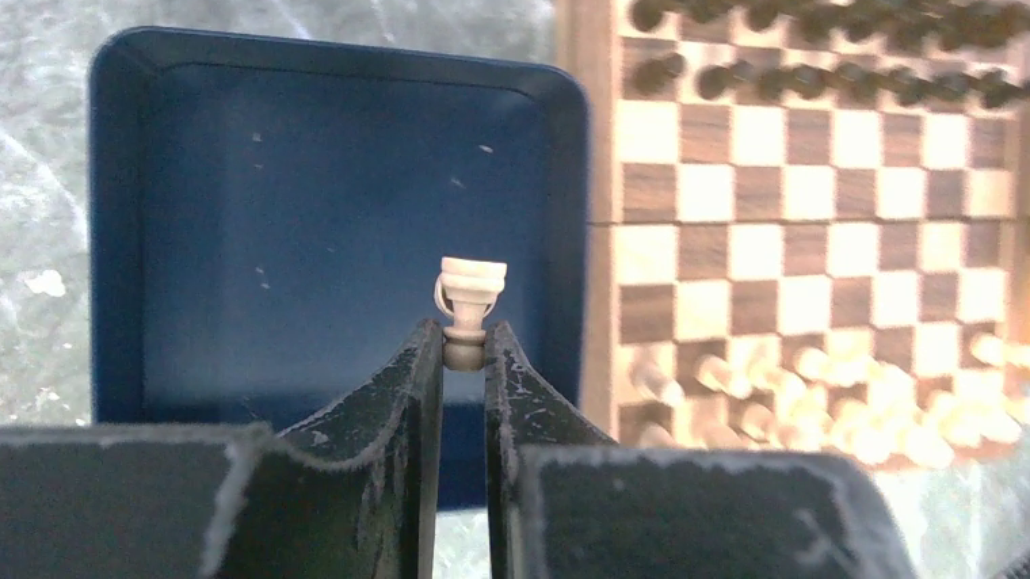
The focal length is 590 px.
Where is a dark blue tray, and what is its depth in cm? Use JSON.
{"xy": [308, 164], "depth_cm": 26.7}
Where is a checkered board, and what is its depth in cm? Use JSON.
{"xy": [811, 229], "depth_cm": 30.6}
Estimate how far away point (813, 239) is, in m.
0.307
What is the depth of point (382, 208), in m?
0.276
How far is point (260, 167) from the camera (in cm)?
26.2
